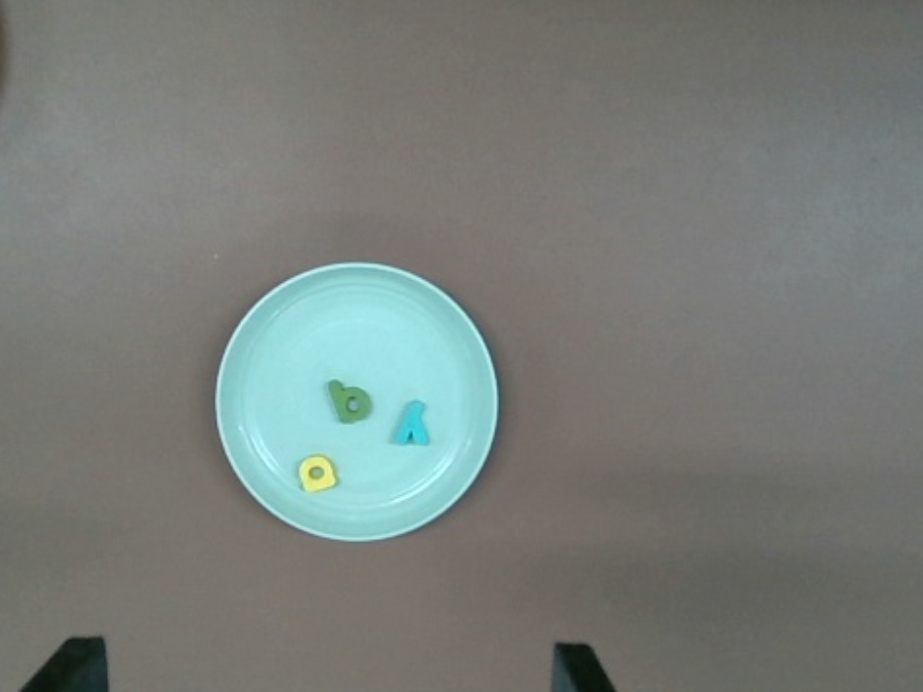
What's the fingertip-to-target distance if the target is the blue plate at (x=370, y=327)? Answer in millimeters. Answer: Approximately 396 millimeters.
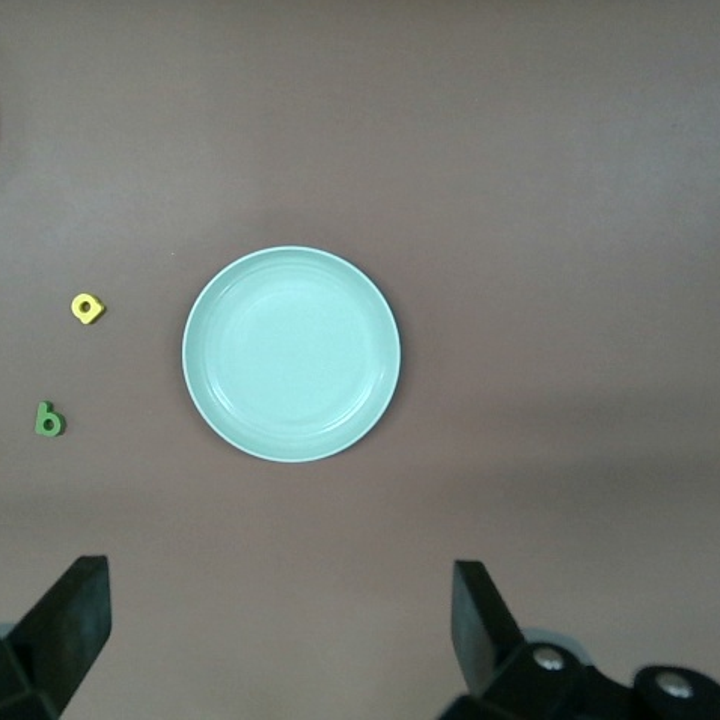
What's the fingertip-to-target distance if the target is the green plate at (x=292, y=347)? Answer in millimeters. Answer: Approximately 395 millimeters.
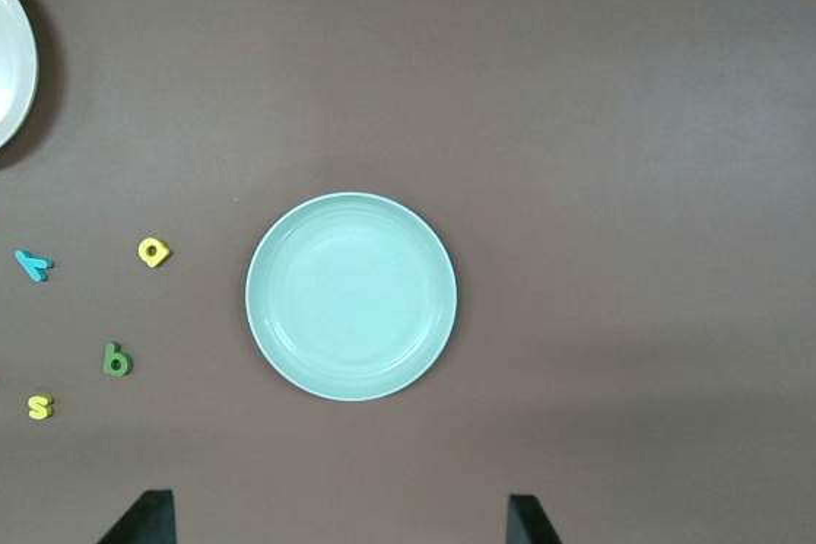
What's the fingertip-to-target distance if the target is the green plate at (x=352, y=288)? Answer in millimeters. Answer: Approximately 395 millimeters.
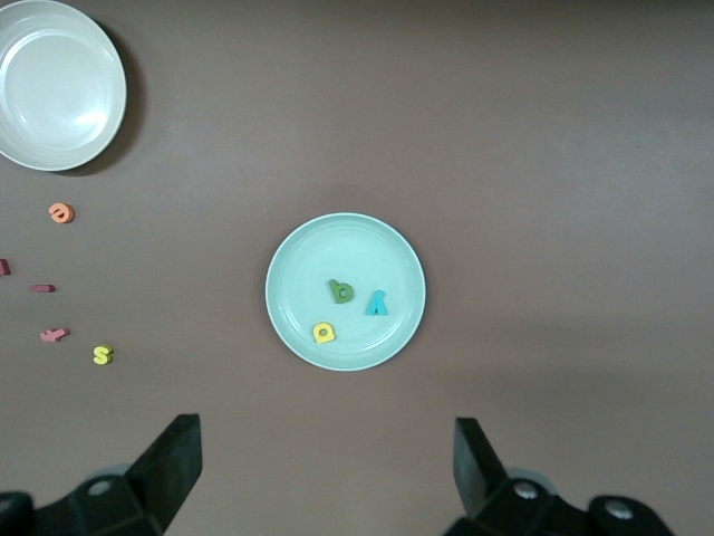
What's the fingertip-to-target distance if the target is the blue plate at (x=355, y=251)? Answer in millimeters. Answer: Approximately 395 millimeters.
